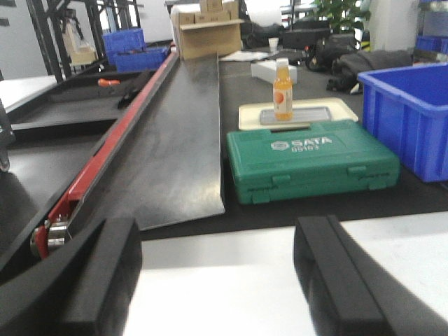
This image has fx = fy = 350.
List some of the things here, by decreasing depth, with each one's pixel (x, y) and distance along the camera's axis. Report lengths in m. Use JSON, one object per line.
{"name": "blue plastic bin", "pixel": [152, 58], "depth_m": 2.935}
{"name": "cardboard box", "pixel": [222, 15], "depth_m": 2.586}
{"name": "cardboard box", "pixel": [183, 18], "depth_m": 2.567}
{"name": "cardboard box", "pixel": [195, 40], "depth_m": 2.559}
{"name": "black backpack", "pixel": [320, 57], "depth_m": 1.836}
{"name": "black backpack", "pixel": [346, 68], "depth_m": 1.442}
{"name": "beige plastic tray", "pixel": [248, 114], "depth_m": 1.259}
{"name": "orange juice bottle", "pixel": [283, 85], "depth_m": 1.133}
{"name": "blue plastic bin", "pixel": [406, 108], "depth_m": 0.754}
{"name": "green tool case", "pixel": [334, 157], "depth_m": 0.744}

